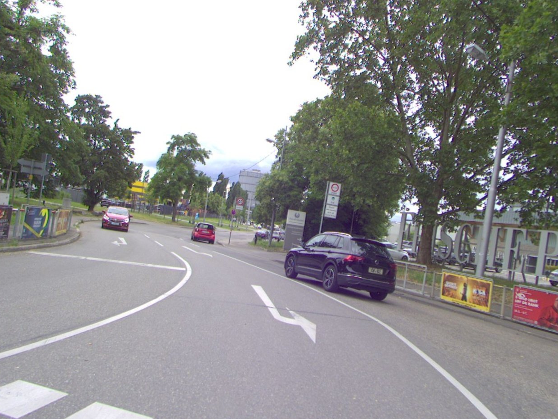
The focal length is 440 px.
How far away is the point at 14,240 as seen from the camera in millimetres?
11845

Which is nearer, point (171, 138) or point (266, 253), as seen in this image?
point (266, 253)

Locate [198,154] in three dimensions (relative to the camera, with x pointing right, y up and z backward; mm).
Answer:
(-11619, 7532, -63524)

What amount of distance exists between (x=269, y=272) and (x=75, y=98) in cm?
4136

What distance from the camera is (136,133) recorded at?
47391 millimetres

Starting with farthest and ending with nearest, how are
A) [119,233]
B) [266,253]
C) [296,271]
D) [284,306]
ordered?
1. [266,253]
2. [119,233]
3. [296,271]
4. [284,306]

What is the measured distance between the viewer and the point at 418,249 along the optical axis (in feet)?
101

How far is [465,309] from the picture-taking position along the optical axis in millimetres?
13677

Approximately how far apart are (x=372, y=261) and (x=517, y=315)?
4207 mm

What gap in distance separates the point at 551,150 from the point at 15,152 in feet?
87.7

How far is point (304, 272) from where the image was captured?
13601 millimetres

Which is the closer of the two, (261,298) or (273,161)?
(261,298)

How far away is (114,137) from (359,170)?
29.7 meters

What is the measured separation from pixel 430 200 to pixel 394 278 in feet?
38.5

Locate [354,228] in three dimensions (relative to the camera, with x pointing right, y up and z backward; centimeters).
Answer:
(715, -176, -4251)

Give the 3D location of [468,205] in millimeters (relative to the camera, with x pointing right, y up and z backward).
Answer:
(11308, 180, -26957)

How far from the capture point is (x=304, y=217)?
3574 centimetres

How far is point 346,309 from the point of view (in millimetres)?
9564

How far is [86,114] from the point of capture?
46.3m

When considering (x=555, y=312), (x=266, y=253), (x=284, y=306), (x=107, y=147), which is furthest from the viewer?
(x=107, y=147)

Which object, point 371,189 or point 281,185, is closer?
point 371,189

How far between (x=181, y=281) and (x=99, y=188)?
125ft

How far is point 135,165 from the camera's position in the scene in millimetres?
46857
